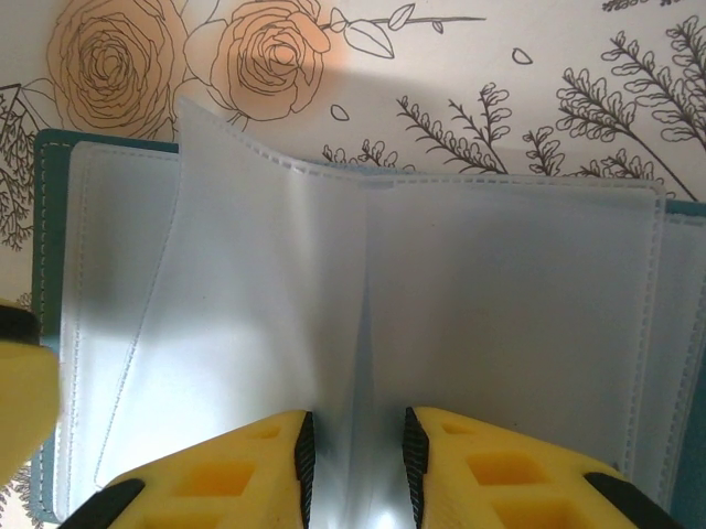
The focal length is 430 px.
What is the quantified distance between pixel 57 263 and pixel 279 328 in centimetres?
6.0

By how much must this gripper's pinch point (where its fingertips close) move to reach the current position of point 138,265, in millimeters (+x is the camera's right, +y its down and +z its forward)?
(-50, -35, 4)

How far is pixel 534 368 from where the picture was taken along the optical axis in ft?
0.270

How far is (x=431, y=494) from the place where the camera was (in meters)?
0.073

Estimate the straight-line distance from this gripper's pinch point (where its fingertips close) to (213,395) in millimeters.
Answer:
33

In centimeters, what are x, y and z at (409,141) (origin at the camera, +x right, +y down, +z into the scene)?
(1.1, -2.6, 9.0)

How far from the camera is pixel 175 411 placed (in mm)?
98

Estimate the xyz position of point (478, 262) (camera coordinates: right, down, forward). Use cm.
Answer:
(2.3, 0.0, 8.2)

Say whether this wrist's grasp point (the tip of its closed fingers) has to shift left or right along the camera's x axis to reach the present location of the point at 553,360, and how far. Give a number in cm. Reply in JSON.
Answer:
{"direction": "right", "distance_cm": 3.6}

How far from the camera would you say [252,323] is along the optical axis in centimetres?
9.0

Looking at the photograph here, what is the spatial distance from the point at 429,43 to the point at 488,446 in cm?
7.7

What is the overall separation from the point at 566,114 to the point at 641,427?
61 millimetres

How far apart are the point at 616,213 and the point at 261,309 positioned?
0.232ft

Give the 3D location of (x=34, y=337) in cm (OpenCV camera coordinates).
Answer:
(-7.3, 1.7, 9.6)

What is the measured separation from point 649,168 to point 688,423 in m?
0.048

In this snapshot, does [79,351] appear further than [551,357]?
Yes

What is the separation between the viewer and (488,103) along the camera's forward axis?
0.085 metres

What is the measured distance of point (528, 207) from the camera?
0.264 feet

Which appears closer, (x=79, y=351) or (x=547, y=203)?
(x=547, y=203)

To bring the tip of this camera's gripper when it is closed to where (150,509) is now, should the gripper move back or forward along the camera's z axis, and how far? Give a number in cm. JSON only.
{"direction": "back", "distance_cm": 3.6}

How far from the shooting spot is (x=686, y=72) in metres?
0.077

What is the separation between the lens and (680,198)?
0.260 feet

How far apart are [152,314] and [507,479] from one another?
0.079 m

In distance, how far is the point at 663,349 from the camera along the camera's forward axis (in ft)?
0.257
